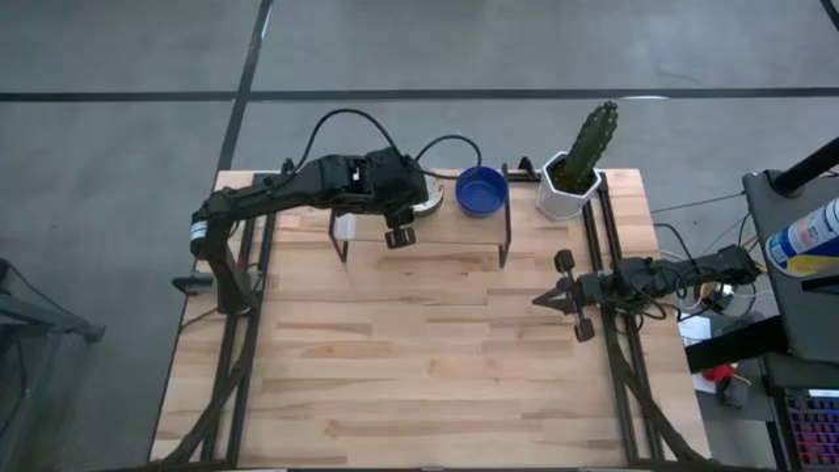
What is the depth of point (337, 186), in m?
0.612
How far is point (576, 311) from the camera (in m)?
0.849
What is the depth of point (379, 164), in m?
0.623
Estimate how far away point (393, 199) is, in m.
0.721
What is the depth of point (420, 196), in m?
0.712
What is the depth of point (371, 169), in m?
0.632
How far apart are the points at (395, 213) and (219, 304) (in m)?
0.498
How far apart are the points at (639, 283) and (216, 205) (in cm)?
73.8
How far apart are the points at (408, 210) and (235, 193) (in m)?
0.295
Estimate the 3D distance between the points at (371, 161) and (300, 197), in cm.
20.2
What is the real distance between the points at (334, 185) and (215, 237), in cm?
22.5
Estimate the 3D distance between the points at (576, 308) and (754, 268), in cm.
42.2
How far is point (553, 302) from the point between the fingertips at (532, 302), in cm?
4.2
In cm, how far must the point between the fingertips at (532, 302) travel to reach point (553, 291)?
4.8
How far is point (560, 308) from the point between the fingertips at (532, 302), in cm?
6.1
